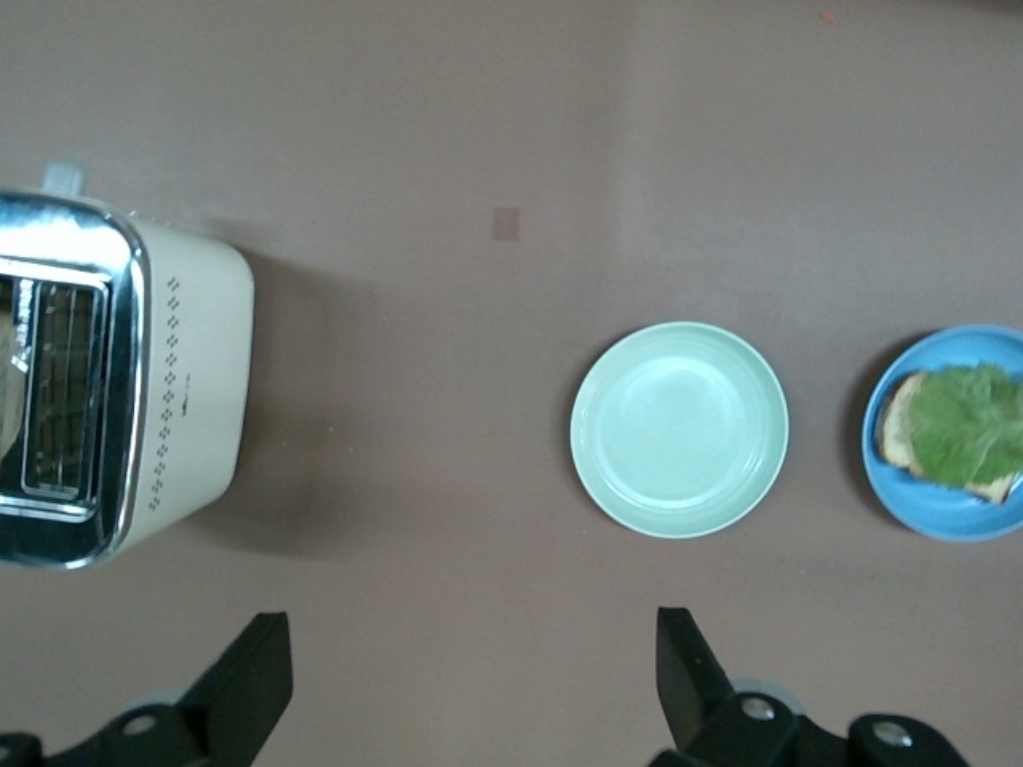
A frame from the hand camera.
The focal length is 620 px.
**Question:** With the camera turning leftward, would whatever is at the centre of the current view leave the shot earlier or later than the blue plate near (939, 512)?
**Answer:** later

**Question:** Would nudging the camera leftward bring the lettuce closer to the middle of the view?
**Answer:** no

